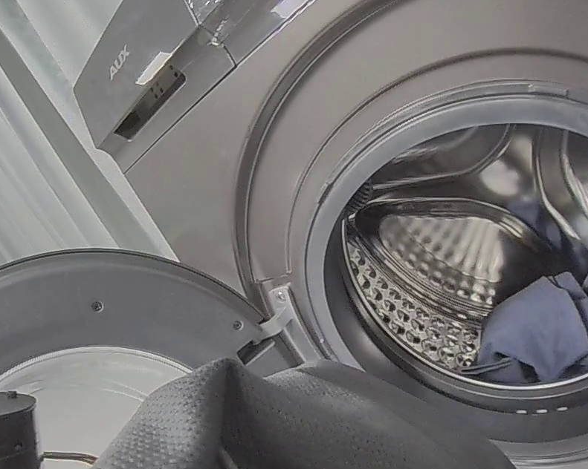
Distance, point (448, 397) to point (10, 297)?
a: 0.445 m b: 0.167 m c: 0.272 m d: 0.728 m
a
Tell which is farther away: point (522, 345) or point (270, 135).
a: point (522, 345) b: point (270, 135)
a
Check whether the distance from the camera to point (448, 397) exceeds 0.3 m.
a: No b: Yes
b
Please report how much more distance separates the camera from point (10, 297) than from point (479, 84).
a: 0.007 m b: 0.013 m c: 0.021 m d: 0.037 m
d
